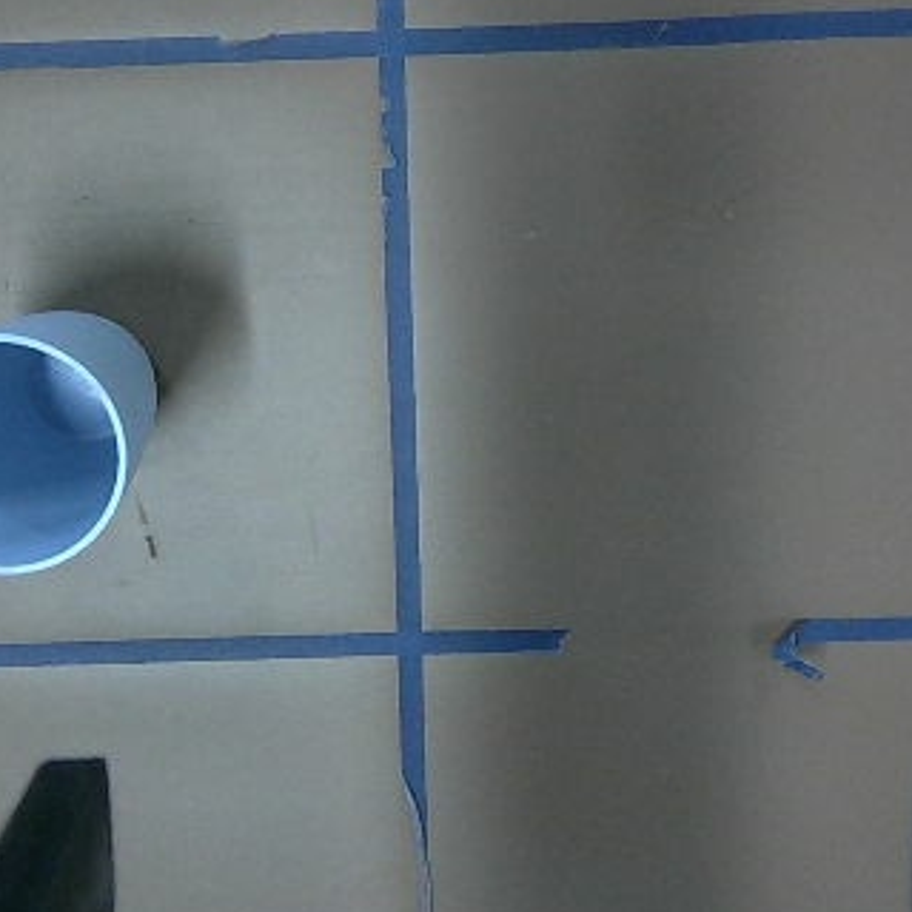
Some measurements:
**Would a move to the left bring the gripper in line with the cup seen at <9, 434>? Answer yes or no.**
Yes.

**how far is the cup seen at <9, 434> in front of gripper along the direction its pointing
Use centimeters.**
I'd say 34.2 centimeters.

